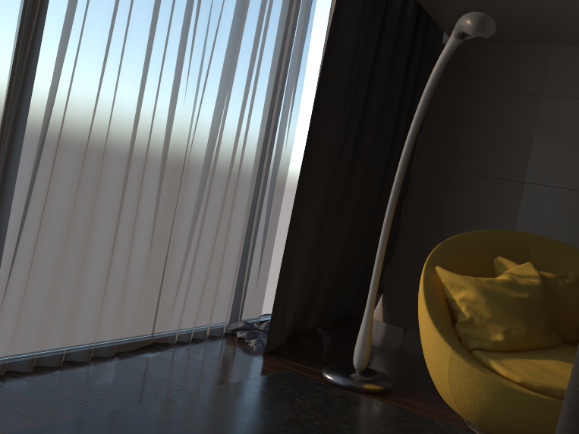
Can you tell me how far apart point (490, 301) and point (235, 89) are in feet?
6.31

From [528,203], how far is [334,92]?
1892mm

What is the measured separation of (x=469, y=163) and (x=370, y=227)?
41.0 inches

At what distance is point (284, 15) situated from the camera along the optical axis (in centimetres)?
417

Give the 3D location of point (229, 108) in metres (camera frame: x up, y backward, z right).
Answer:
(0.63, -3.97, -0.34)

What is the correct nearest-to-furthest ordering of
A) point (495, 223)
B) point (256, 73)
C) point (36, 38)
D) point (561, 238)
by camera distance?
point (36, 38) → point (256, 73) → point (561, 238) → point (495, 223)

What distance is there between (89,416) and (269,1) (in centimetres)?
380

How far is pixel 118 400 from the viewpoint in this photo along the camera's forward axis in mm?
2857

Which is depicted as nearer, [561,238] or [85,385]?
[85,385]

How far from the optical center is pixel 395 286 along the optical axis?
228 inches

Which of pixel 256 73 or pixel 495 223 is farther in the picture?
pixel 495 223

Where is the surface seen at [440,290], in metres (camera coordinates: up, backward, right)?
(-0.36, -3.24, 0.75)

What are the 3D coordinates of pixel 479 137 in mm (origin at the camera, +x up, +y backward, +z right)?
(655, -5356, 1559)

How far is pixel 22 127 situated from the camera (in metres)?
2.81

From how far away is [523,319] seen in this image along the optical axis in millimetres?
3046

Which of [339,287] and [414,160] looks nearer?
[339,287]

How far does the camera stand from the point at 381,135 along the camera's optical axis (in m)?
5.02

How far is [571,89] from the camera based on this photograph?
16.1ft

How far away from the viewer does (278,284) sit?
402cm

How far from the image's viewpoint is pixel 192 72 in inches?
142

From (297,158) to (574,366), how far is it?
3.97 metres

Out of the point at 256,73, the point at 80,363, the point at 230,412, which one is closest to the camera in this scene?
the point at 230,412

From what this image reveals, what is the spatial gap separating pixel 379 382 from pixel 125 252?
4.83ft
